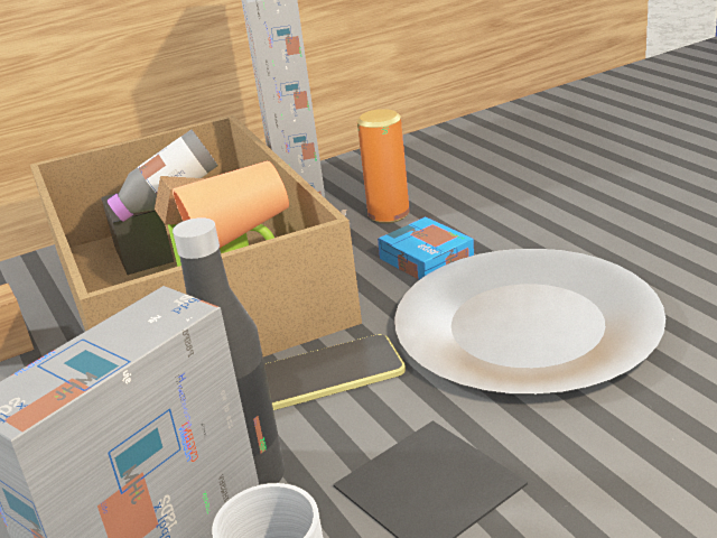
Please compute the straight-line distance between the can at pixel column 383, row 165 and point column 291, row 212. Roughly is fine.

0.13 metres

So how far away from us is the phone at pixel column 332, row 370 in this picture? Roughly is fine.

0.86 metres

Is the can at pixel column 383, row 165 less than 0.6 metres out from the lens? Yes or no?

no

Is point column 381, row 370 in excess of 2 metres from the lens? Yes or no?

no

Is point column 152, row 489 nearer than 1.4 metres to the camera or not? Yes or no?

yes

